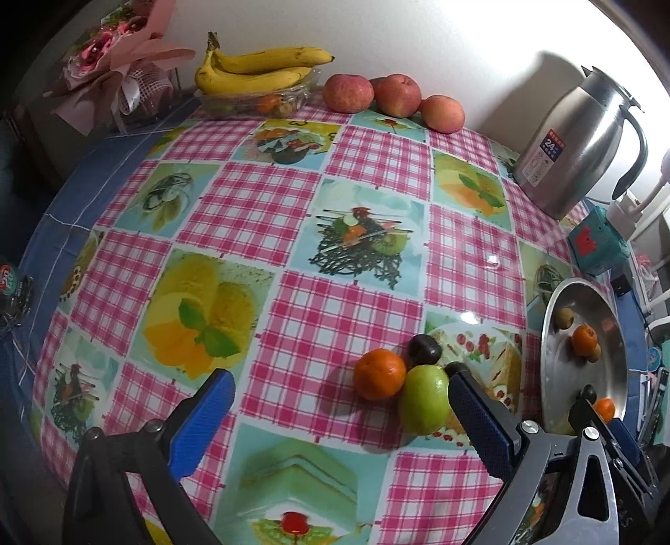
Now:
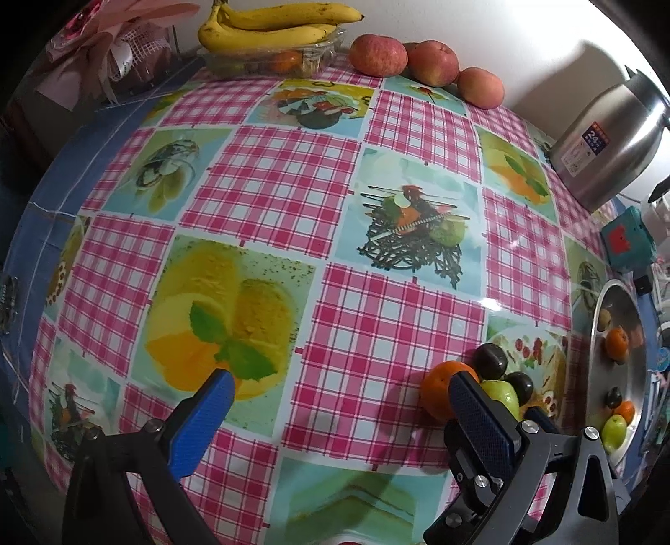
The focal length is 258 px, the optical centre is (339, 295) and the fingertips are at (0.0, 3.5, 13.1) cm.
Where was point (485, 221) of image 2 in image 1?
[428, 233]
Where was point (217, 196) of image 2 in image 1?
[205, 219]
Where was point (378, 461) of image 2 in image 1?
[320, 433]
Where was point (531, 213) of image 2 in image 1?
[482, 223]
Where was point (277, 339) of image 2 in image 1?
[241, 327]
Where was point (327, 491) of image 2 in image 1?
[275, 457]
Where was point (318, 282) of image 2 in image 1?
[276, 284]
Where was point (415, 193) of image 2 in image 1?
[363, 213]
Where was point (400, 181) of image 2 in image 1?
[351, 204]
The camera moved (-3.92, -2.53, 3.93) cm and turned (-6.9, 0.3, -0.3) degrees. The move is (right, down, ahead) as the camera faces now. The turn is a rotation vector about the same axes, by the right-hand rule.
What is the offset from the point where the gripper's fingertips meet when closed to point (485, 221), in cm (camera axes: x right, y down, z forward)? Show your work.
Same point in image 1: (428, 233)
Lens distortion: too large to triangulate
Depth by eye ≈ 19.2 cm
Right of the camera ≈ 12.7 cm
Down from the camera ≈ -6.4 cm
Offset = (right, down, depth) - fingertips = (12.7, -6.4, 19.2) - (0.0, 3.5, 13.1) = (12.7, -9.9, 6.1) cm
If I closed now, would that point be between the fingertips? no
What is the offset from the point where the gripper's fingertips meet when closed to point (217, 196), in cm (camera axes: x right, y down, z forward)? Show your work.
Same point in image 1: (205, 219)
Lens distortion: too large to triangulate
Depth by eye ≈ 17.5 cm
Right of the camera ≈ -9.6 cm
Down from the camera ≈ -7.8 cm
Offset = (right, down, depth) - fingertips = (-9.6, -7.8, 17.5) - (0.0, 3.5, 13.1) = (-9.6, -11.3, 4.4) cm
If I closed now, would that point be between the fingertips? no
